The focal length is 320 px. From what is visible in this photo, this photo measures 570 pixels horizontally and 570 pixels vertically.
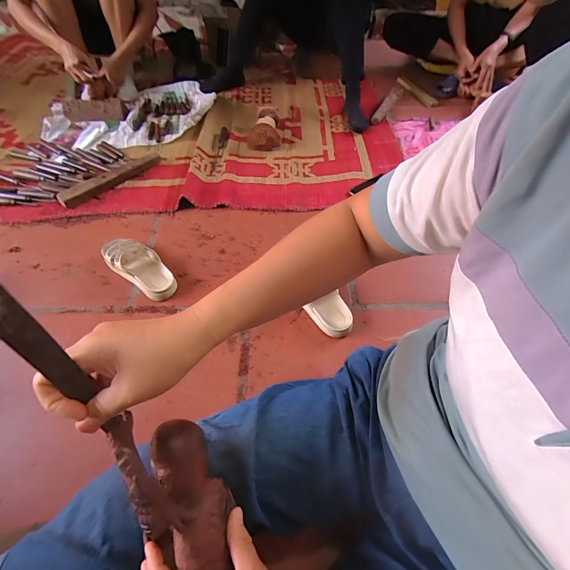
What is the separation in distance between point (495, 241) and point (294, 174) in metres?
0.874

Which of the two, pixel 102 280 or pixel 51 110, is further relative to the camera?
pixel 51 110

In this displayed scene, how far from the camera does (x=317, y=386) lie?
0.434 metres

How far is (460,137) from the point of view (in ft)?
0.725

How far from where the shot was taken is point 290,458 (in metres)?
0.363

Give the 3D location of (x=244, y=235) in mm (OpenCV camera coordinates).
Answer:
(-108, -132, 852)

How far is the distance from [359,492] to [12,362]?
26.38 inches

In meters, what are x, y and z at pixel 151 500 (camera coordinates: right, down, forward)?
(-0.107, 0.172, 0.256)

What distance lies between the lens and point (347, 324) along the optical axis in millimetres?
664

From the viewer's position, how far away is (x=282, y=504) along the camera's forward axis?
35.5 centimetres

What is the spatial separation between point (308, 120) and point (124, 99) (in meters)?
0.727

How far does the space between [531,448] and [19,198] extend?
1.189 meters

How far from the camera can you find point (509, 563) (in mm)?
242

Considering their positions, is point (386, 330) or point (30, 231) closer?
point (386, 330)

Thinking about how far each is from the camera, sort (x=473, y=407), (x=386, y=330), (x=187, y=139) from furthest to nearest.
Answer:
1. (x=187, y=139)
2. (x=386, y=330)
3. (x=473, y=407)

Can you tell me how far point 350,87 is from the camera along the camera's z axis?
3.883 ft

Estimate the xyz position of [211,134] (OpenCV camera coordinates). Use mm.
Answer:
(-267, -544, 1160)

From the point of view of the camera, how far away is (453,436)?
29.0 cm

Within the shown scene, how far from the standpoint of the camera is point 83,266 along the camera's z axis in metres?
0.768

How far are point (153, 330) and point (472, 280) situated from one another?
0.772 ft

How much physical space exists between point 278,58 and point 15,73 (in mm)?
1157

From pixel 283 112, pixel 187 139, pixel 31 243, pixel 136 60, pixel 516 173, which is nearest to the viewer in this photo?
pixel 516 173

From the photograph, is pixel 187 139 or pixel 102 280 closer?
pixel 102 280
